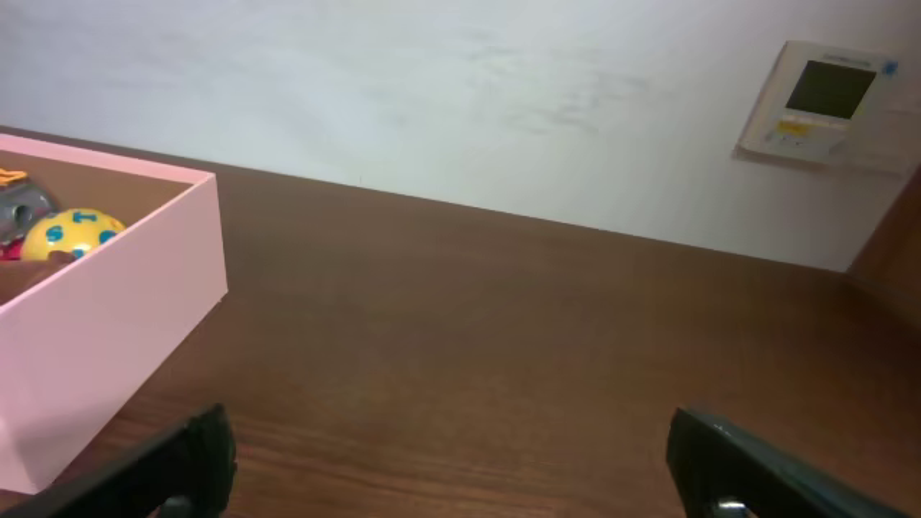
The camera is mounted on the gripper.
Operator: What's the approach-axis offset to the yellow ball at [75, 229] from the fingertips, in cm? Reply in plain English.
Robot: Moving straight along its axis, the tool tip reaches the level of the yellow ball at [75, 229] after 21.5 centimeters.
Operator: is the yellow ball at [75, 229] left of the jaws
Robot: Yes
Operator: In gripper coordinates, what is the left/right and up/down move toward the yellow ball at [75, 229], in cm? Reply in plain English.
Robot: The alignment correction needed for the yellow ball at [75, 229] in the gripper frame is 25.6 centimeters left and 4.0 centimeters down.
